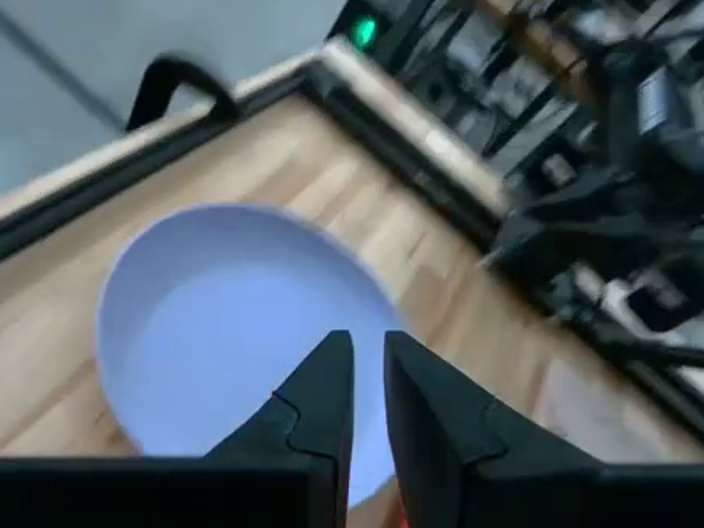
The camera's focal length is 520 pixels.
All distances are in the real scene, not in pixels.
distance from point (696, 384) to point (376, 32): 183.0 centimetres
more distant: point (376, 32) or point (375, 519): point (376, 32)
extra depth of point (616, 309) over point (208, 440): 35.7 centimetres
point (479, 250) z distance from camera: 65.8 centimetres
